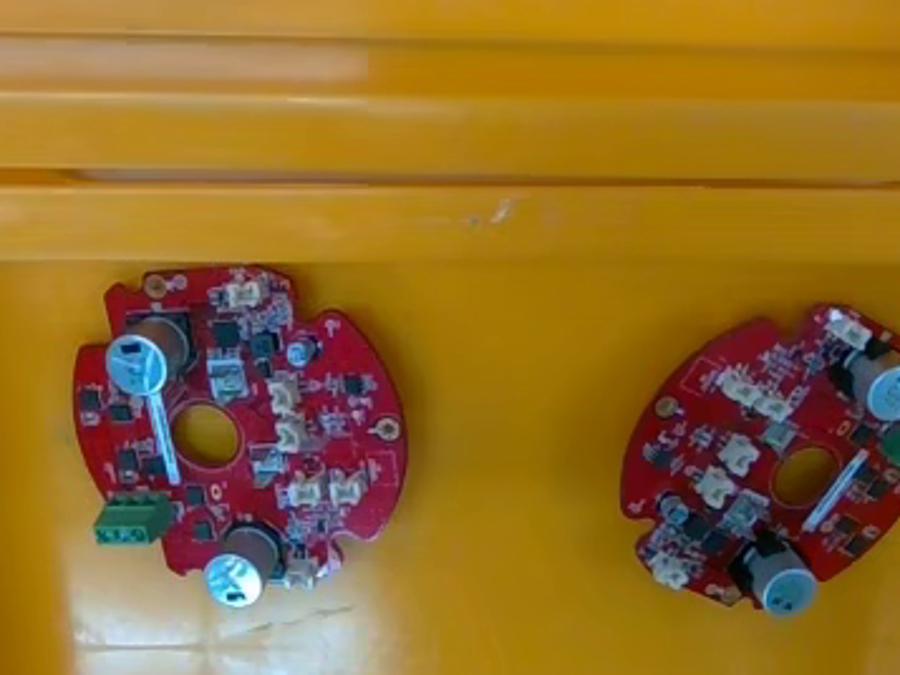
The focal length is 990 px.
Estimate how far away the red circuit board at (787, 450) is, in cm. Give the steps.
Physical size ≈ 7.6 cm
Endpoints: (621, 492), (885, 426)
Size in the image = √((885 − 621)² + (492 − 426)²) = 272 px
Depth = focal length × physical size / size in the image = 990 × 7.6 / 272 = 27.7 cm
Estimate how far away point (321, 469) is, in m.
0.261
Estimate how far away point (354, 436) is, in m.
0.257
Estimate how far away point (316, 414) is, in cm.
25.5
